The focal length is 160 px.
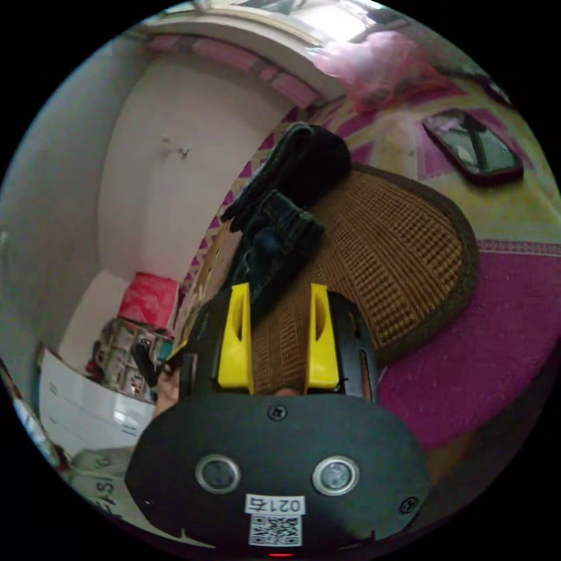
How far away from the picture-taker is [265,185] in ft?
1.055

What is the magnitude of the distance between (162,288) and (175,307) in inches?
17.02

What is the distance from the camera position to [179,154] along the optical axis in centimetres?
131.8

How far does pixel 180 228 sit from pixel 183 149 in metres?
1.096

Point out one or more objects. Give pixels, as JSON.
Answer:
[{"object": "phone", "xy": [473, 146]}, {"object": "mat", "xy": [397, 245]}, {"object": "pink plastic bag", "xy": [380, 65]}, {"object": "jeans", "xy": [274, 239]}]

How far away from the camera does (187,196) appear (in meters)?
1.713

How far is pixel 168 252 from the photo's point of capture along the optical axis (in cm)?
227.0

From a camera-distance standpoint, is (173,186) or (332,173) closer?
(332,173)

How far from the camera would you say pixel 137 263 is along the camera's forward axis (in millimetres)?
2303

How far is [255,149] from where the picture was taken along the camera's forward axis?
1.414 metres

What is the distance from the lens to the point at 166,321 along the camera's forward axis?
2.329 m

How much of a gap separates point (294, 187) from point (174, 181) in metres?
2.115

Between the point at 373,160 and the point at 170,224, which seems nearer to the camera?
the point at 373,160

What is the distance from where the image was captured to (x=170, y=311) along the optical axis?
2447 millimetres

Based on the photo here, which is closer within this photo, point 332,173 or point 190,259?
point 332,173

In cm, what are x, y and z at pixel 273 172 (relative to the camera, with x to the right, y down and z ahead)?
(-1.9, -22.7, 29.3)

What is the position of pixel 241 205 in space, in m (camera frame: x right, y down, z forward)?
(-0.104, -0.198, 0.384)

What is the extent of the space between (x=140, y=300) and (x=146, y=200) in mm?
1644
